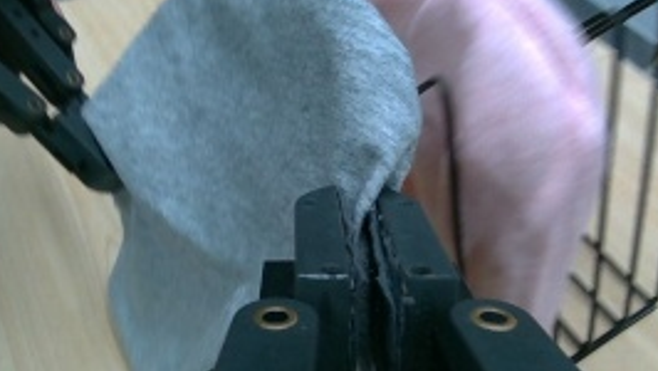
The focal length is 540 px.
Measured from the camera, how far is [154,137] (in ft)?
0.644

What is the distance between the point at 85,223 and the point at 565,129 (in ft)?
0.982

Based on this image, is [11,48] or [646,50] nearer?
[11,48]

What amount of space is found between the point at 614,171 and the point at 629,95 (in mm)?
97

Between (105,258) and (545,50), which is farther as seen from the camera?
(105,258)

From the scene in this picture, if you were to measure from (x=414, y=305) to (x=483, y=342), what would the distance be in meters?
0.013

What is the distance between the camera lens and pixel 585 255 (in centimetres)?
36.9

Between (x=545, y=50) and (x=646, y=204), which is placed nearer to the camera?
(x=545, y=50)

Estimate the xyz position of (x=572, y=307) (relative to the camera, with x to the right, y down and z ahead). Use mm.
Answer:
(154, 78, 345)

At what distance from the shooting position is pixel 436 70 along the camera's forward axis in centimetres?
21.1

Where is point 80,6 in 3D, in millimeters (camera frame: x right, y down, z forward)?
(-234, -169, 498)

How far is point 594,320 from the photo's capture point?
34.0 centimetres

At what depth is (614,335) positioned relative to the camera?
1.093ft

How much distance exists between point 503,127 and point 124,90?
14.4 centimetres

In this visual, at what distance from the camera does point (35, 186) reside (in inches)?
14.62

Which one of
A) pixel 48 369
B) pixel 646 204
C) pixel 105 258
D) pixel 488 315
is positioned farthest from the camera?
pixel 646 204

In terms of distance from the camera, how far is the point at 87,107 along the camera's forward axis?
222 millimetres

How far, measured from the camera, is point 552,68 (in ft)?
0.659

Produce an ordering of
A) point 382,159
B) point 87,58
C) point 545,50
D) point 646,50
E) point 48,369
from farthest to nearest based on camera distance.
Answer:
point 646,50 → point 87,58 → point 48,369 → point 545,50 → point 382,159

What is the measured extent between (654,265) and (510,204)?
0.222 meters

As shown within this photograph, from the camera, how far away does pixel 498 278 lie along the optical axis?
22.5 cm

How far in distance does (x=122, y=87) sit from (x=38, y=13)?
58 millimetres

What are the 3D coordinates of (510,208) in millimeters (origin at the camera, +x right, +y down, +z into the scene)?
(71, 9, 212)
